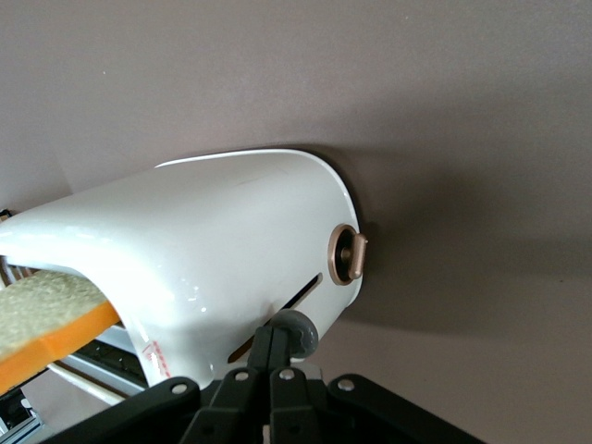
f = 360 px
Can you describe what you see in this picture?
I see a glossy white appliance that looks like a toaster, with a bronze knob and a slot on its end, on a plain grey-brown surface, with a fuzzy greenish and orange sponge-like item at the left and my black gripper at the bottom.
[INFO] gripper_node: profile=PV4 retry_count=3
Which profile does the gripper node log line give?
The log line gives the profile as PV4.
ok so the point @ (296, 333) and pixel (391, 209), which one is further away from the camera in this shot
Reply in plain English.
That's pixel (391, 209).
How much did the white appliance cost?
I can't tell its price.
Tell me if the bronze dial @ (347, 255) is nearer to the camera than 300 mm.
yes
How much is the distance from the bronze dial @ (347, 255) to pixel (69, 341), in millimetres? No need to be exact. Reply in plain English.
My estimate is 155 mm.
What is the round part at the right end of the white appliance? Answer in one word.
Knob
